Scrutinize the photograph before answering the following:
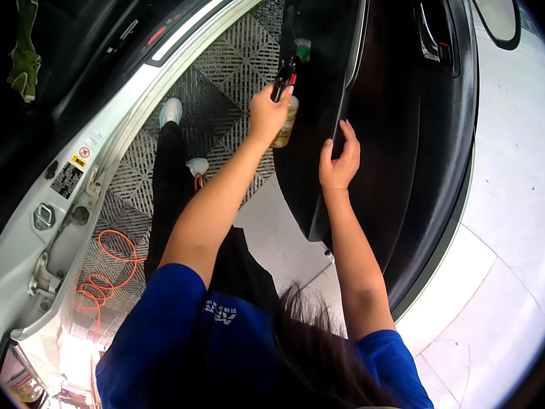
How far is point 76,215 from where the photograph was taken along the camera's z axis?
32.1 cm

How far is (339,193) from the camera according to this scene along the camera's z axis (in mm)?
412

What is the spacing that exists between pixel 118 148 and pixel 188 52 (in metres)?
0.441

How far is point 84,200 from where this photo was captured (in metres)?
0.408

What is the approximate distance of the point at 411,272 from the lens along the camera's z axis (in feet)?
1.168

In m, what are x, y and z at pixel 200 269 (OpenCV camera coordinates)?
(-0.105, 0.097, 0.288)

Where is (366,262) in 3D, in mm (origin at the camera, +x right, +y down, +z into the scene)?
(170, 105, 341)

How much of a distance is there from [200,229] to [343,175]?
0.282 metres

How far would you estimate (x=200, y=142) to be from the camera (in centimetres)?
103.1

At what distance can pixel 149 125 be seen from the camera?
87.5 cm

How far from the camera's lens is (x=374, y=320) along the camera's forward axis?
26.5 centimetres

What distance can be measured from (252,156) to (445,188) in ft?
1.121

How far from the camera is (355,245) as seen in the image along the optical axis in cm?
36.0

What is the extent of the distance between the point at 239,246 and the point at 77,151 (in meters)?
0.526

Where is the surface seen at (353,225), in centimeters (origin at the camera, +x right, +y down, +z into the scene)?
(15.7, 4.3, 38.5)

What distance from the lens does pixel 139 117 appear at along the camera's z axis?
0.591 meters

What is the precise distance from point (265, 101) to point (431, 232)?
392 mm
